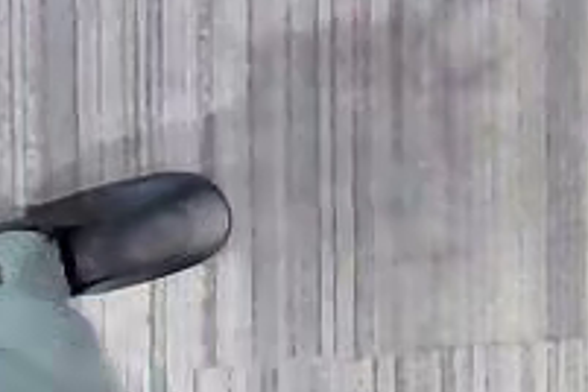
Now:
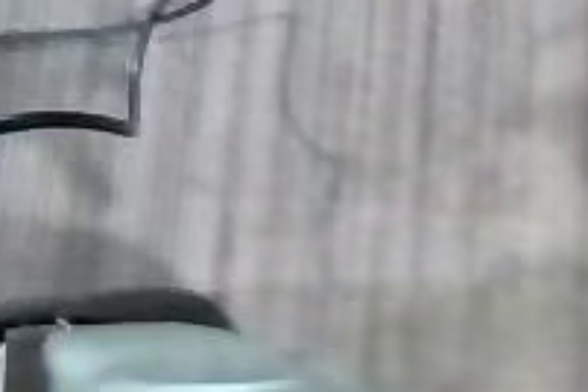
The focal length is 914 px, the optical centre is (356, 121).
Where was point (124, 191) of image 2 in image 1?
[88, 86]
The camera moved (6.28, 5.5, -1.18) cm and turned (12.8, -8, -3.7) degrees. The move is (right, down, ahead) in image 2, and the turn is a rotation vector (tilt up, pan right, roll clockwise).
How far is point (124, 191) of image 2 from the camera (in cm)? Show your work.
In image 1: (88, 86)
Lens distortion: small
Corrected for the turn = (88, 86) rotated by (-12.8, 8, 3.7) degrees = (216, 277)
Parallax in x = 216 - 124 = 92 px
Pixels from centre = 216 - 356 = -140 px
Depth = (focal length · move right - pixels from centre · move ahead) / parallax = (914 · 6.28 - (-140) · (-1.18)) / 92 = (5739.92 - 165.2) / 92 = 5574.72 / 92 = 60.6 cm
